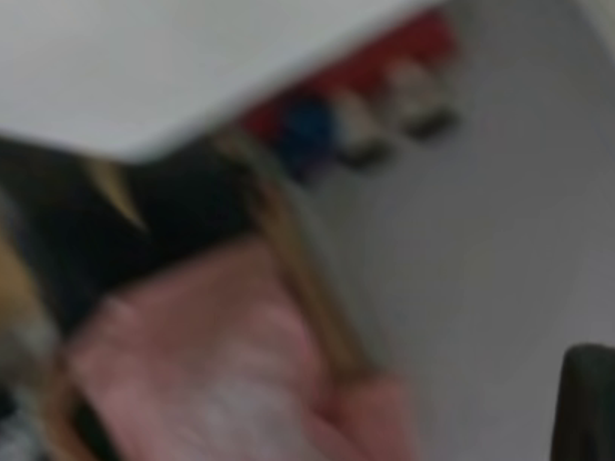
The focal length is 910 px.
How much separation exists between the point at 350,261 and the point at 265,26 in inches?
37.99

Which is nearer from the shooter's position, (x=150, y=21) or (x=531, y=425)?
(x=150, y=21)

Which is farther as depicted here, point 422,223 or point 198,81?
point 422,223

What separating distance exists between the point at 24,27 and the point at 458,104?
110.7 centimetres

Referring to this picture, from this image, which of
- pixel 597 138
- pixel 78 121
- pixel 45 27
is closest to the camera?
pixel 45 27

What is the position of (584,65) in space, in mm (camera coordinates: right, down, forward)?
(448, -268, 1482)

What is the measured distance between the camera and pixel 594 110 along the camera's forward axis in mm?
1473

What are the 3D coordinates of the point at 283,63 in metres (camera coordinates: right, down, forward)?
(-0.019, -0.134, 0.729)

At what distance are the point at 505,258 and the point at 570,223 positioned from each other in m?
0.118

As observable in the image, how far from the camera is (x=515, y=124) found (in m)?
1.510

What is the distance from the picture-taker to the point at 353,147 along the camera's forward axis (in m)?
1.514

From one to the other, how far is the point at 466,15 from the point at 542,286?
0.473m

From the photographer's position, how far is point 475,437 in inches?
59.27

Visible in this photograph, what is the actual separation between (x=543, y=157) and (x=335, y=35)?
862mm

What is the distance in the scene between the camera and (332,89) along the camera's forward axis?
1.539 meters

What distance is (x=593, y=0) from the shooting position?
120.9 cm

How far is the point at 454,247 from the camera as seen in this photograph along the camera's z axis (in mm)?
1530

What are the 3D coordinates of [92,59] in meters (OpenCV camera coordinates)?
(-0.140, -0.112, 0.595)

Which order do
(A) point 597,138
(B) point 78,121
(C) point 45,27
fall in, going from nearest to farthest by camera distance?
(C) point 45,27 < (B) point 78,121 < (A) point 597,138

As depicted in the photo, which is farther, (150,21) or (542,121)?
(542,121)

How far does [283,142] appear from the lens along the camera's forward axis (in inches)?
62.88

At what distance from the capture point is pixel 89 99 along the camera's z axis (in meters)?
0.651

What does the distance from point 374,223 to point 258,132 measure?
0.264 metres
